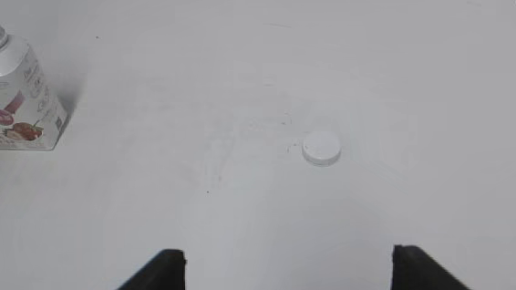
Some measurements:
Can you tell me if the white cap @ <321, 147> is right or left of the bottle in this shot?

right

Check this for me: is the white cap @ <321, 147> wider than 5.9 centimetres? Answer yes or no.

no

